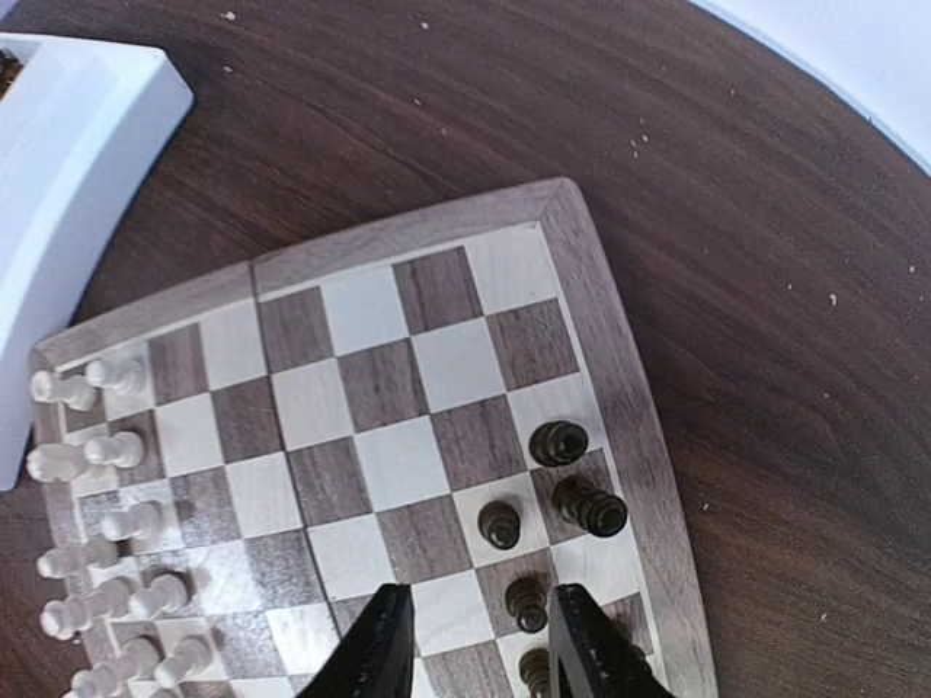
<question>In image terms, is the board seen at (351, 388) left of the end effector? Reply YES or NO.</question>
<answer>YES.</answer>
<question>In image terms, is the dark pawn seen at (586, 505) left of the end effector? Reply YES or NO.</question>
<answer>NO.</answer>
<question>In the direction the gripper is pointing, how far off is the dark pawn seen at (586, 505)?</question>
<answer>4.7 cm.</answer>
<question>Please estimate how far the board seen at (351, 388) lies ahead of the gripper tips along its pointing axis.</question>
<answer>9.9 cm.</answer>
